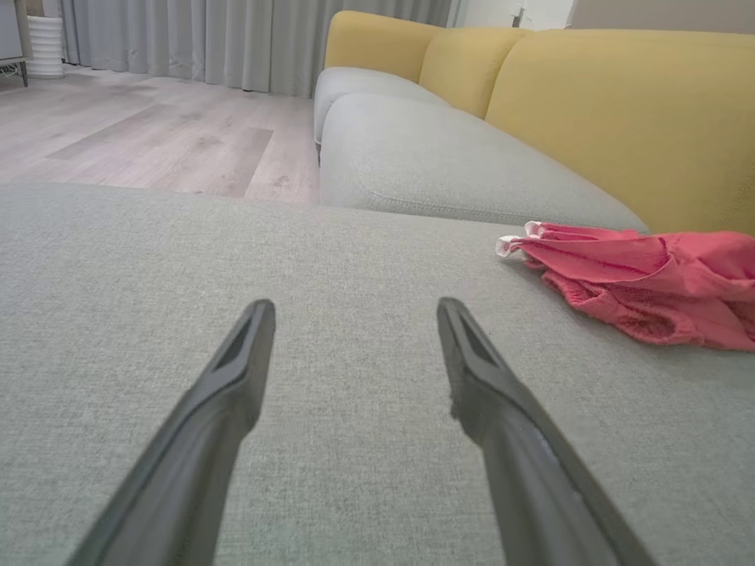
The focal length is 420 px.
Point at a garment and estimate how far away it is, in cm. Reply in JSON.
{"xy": [650, 285], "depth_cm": 27.8}
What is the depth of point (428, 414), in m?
0.21
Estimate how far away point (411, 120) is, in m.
1.11
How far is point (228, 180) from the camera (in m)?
1.55
